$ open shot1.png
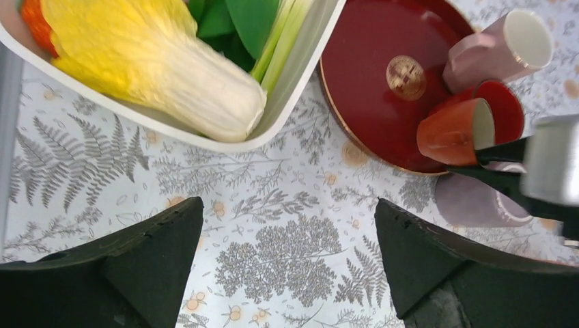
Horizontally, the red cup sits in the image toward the right.
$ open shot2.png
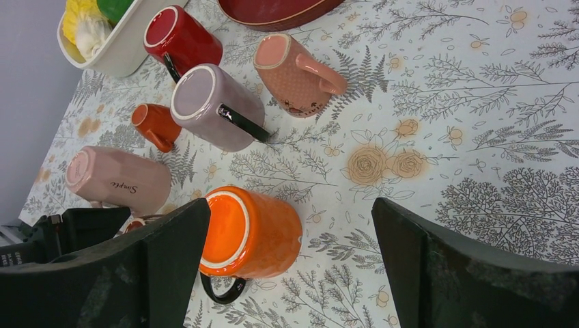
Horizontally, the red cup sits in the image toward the left.
